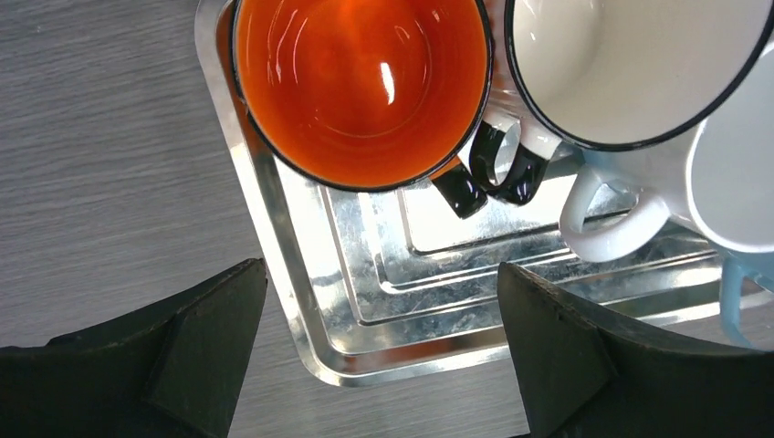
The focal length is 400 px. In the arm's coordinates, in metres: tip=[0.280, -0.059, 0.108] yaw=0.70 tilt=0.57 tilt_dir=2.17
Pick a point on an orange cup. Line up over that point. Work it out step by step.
Orange cup: pixel (363, 72)
Where the gripper would land: (372, 203)
Error right in the image: about -0.004 m
Error up in the image: about 0.075 m
Image right, in the arm's axes = (cos(yaw), sin(yaw)) = (cos(0.70), sin(0.70)) = (0.765, 0.644)
Image up, in the arm's axes = (-sin(yaw), cos(yaw)) = (-0.644, 0.765)
Move = error right * image right + error up * image up = -0.004 * (0.765, 0.644) + 0.075 * (-0.644, 0.765) = (-0.051, 0.055) m
New position = tip + move = (0.280, -0.059) + (-0.051, 0.055) = (0.229, -0.004) m
Length of the move = sqrt((-0.051)^2 + 0.055^2) = 0.075 m
Lined up before moving (within 0.02 m)? 0.075 >= 0.02, so no
